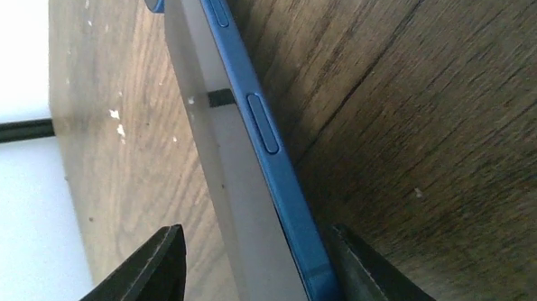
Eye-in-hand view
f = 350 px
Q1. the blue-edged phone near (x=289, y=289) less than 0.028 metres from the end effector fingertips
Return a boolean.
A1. true

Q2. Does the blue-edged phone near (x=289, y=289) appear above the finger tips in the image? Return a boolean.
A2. false

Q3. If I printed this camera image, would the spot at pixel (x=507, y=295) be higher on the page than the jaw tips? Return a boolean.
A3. false

